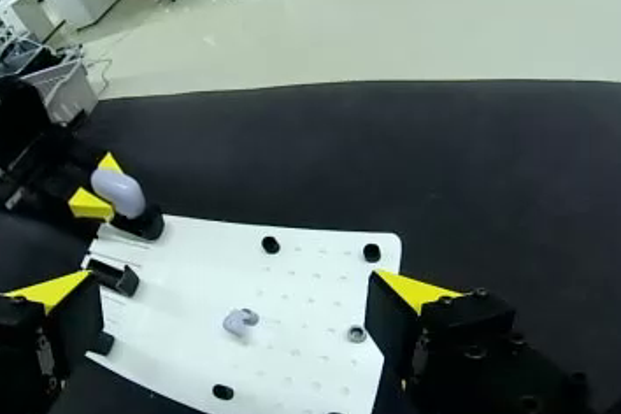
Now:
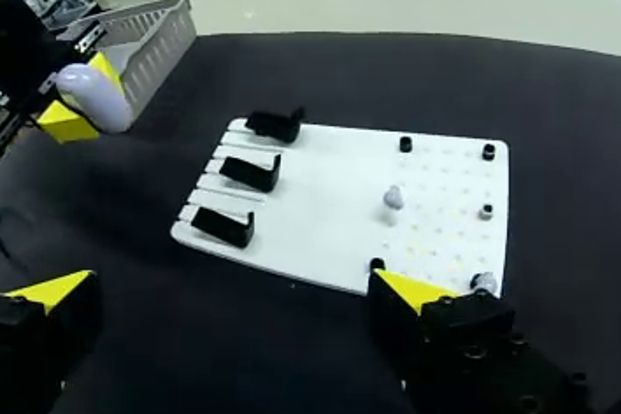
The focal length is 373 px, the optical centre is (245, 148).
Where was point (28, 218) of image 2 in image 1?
out of view
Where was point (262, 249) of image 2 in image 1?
[126, 358]
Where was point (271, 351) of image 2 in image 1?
out of view
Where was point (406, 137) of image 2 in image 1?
[272, 235]
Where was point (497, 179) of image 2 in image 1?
hidden
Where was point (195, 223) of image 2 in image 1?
hidden
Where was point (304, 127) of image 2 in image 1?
[173, 218]
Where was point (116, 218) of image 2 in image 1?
hidden
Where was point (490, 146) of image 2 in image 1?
[376, 243]
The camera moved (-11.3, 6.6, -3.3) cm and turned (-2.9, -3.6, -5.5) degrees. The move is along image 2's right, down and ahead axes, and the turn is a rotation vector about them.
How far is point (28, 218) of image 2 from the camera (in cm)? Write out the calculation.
In image 1: out of view, so can't triangulate
Estimated depth ≈ 46.2 cm
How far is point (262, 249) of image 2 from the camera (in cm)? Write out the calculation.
In image 1: (126, 358)
Lens distortion: too large to triangulate
Estimated depth ≈ 31.1 cm
